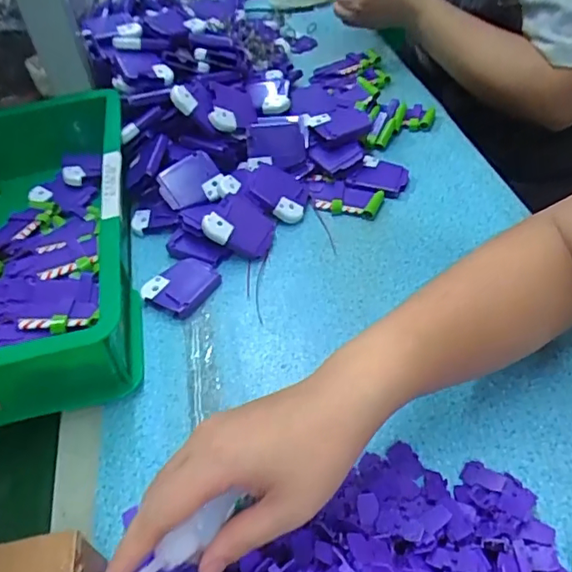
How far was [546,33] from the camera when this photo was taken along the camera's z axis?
2.140 ft

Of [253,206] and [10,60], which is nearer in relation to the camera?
[253,206]

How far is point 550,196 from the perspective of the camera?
2.849 feet

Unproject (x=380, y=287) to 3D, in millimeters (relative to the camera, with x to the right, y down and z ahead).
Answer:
(84, 1, 485)

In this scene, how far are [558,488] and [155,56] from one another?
52.6 cm

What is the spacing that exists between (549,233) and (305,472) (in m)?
0.233

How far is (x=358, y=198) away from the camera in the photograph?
0.563 metres

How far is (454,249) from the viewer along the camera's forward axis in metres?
0.518

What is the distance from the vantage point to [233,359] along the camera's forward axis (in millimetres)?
436

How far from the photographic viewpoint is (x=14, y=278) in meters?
0.454

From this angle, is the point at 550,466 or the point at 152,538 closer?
the point at 152,538

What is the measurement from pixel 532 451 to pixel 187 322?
281mm

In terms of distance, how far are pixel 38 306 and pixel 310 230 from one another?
0.254 m

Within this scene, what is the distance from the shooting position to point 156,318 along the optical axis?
1.532 ft

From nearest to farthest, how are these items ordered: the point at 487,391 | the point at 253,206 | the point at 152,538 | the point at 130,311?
1. the point at 152,538
2. the point at 487,391
3. the point at 130,311
4. the point at 253,206

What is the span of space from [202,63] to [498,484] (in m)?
0.485

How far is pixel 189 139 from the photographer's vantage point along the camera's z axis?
0.552 metres

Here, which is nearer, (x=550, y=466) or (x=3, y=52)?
(x=550, y=466)

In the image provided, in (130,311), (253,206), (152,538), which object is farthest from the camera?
(253,206)

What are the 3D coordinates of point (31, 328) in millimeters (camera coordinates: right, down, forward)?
(-186, 31, 399)

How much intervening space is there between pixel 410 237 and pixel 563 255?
18.2 cm

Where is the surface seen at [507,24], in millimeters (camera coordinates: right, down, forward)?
(303, -357, 748)

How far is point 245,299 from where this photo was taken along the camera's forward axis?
48.1 centimetres
